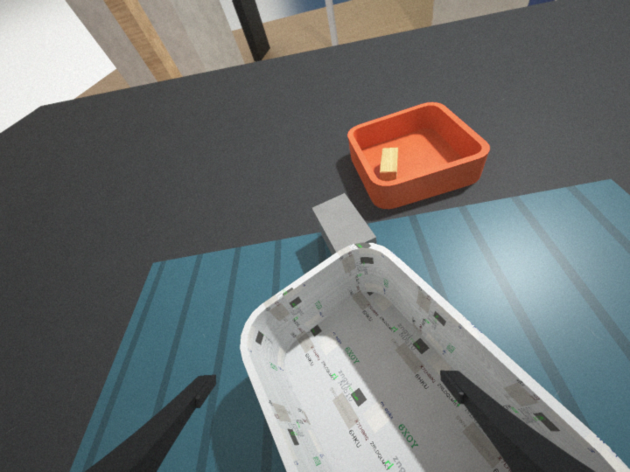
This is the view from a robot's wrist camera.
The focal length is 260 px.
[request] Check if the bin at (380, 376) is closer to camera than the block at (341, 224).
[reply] yep
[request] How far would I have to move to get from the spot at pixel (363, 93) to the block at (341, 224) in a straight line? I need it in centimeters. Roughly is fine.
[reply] 33 cm
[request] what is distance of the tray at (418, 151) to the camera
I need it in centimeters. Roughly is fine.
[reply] 33 cm
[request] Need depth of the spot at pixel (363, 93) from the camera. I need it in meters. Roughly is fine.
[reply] 0.45 m
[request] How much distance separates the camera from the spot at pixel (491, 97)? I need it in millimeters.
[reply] 362 mm
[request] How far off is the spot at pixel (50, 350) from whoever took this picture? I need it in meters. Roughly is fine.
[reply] 0.28 m
